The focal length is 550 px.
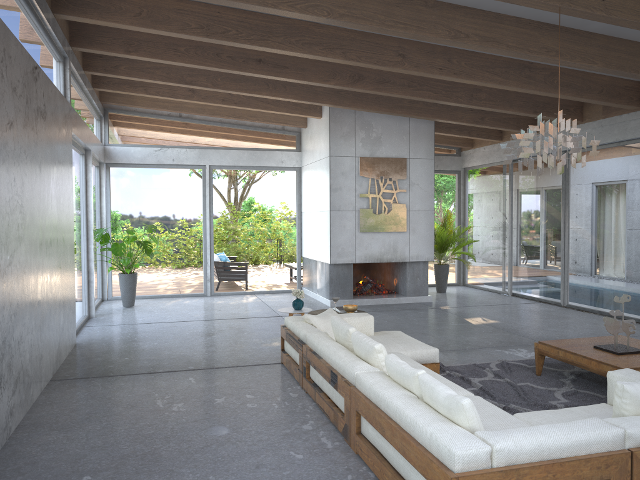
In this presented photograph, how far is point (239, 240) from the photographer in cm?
1157

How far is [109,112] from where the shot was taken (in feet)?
35.4

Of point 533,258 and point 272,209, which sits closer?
point 533,258

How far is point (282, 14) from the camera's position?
5.43 m

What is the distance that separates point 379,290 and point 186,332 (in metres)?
4.28

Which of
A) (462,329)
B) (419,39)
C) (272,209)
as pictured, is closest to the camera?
(419,39)

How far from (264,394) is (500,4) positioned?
4569 mm

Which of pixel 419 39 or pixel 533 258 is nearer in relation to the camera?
pixel 419 39

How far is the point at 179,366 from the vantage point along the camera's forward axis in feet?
19.4

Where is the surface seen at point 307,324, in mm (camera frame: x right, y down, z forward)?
(-128, 839, 5529)

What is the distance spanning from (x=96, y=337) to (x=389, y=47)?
211 inches

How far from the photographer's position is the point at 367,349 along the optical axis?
4.03 m

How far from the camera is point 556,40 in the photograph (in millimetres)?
6165

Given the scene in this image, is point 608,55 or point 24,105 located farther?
point 608,55

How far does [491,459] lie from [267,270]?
30.8 feet

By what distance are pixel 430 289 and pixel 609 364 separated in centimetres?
776

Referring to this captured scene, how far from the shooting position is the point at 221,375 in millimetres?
5568

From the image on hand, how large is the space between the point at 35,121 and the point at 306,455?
3.74 m

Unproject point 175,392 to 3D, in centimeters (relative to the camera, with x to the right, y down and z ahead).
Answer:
(-130, 138, 501)

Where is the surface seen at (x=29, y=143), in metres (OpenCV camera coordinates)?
(-2.48, -0.83, 4.74)

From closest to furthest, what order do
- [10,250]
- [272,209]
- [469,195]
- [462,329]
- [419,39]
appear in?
[10,250]
[419,39]
[462,329]
[272,209]
[469,195]

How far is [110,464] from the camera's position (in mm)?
3543

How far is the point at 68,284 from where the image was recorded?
654 cm
